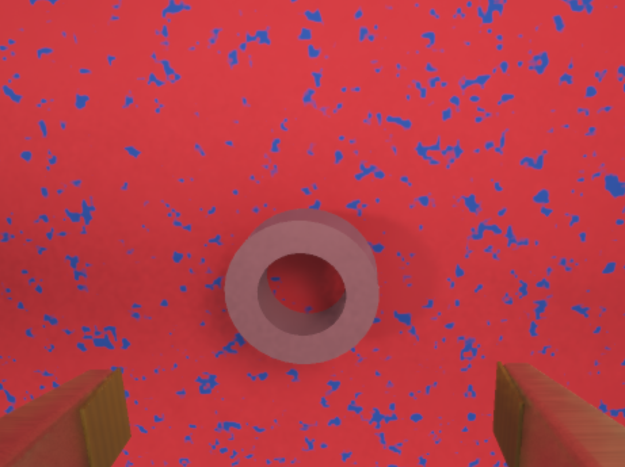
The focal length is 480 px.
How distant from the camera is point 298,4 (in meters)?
0.166

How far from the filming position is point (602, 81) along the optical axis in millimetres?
162

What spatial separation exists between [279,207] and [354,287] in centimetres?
4.3

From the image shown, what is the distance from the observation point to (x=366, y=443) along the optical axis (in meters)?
0.212

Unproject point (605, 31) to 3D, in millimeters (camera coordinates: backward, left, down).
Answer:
(-158, -101, -70)

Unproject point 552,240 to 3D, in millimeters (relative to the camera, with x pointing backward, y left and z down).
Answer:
(-180, -93, 3)

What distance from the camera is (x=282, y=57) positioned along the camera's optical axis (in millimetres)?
172

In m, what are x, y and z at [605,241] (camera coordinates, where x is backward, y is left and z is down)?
(-0.178, -0.113, 0.003)

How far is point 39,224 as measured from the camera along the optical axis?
198mm

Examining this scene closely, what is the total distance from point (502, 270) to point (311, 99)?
3.87 inches

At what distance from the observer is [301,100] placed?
0.574 ft

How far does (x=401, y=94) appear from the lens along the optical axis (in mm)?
171

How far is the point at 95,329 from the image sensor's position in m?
0.209

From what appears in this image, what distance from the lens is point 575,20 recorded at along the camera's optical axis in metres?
0.158
